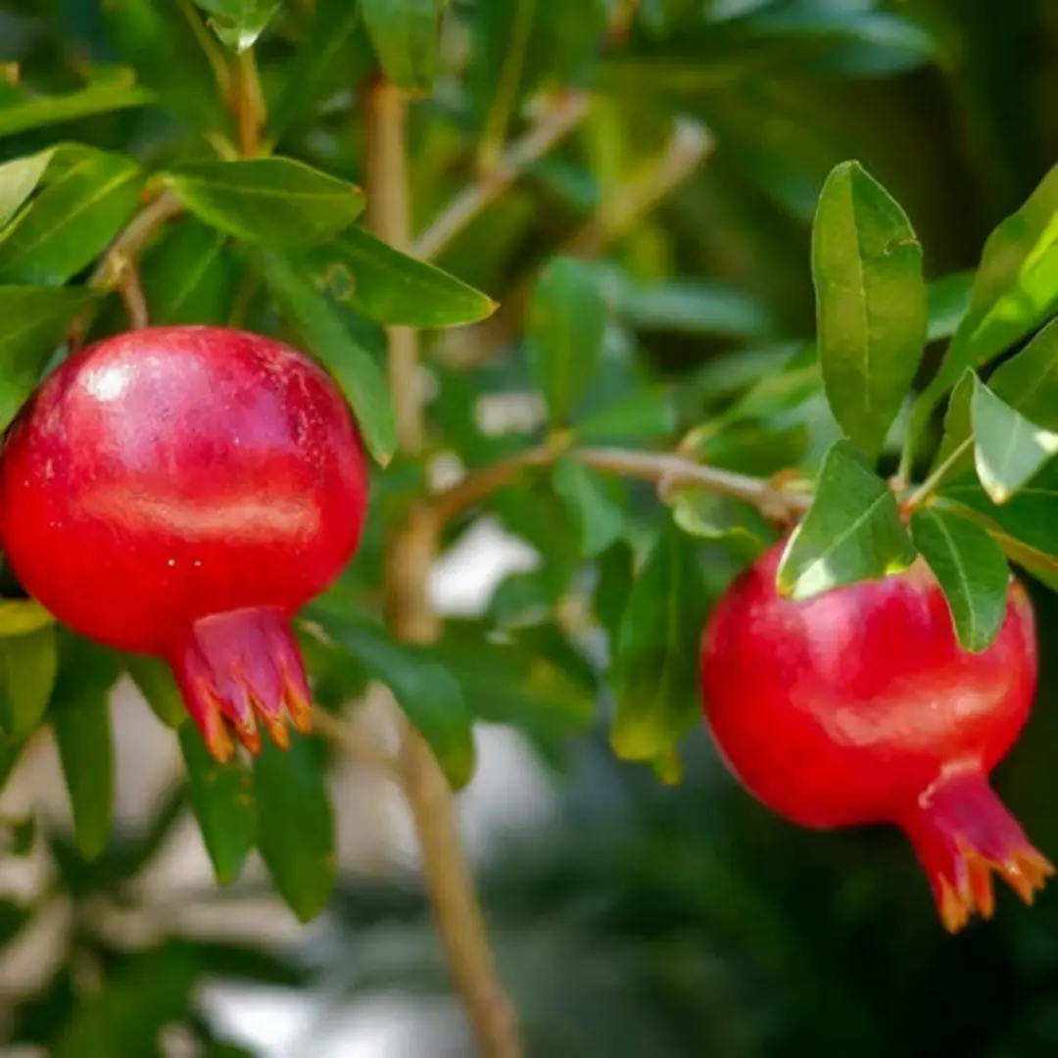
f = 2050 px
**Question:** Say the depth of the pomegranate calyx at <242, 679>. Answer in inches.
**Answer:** 14.4 in

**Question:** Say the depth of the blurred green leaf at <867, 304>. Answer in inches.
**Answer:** 15.4 in

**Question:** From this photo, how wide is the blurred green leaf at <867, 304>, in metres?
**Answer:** 0.021 m

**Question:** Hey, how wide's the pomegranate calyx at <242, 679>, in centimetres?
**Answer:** 2.7 cm

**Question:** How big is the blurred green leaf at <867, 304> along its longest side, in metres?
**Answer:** 0.055 m

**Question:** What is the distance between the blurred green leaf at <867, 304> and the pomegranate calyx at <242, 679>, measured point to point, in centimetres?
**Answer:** 13.8 cm

